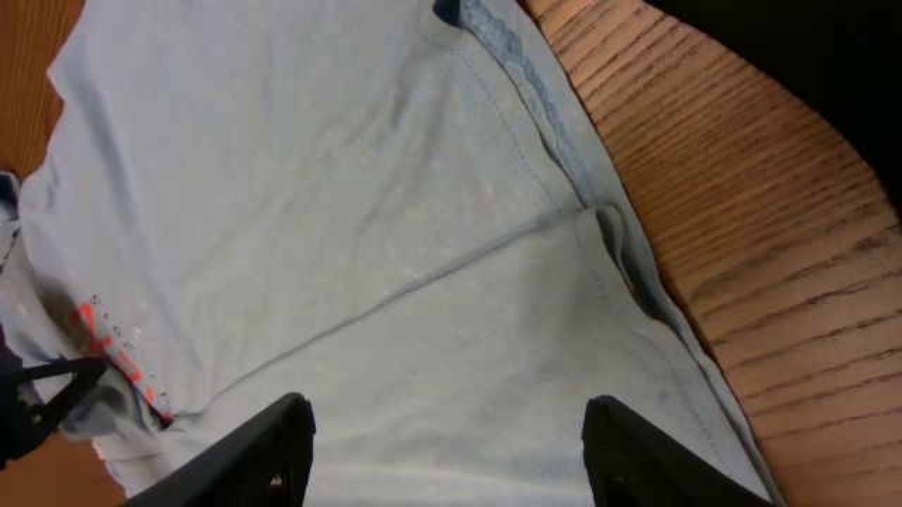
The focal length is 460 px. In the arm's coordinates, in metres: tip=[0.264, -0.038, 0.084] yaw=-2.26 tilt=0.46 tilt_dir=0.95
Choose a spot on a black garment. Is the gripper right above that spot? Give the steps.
Black garment: pixel (822, 42)
Spot straight below the gripper: (559, 245)
Offset right in the picture ~ 0.059 m
Offset up in the picture ~ 0.071 m
Picture right, in the arm's axes = (cos(yaw), sin(yaw)) = (cos(-2.26), sin(-2.26)) = (-0.636, -0.772)
Picture up, in the arm's axes = (-sin(yaw), cos(yaw)) = (0.772, -0.636)
Move = offset right * picture right + offset up * picture up = 0.059 * (-0.636, -0.772) + 0.071 * (0.772, -0.636) = (0.017, -0.091) m
New position = tip + move = (0.264, -0.038) + (0.017, -0.091) = (0.281, -0.129) m
Length of the move = sqrt(0.017**2 + (-0.091)**2) = 0.093 m
Lined up (within 0.02 m)? 0.093 >= 0.02, so no
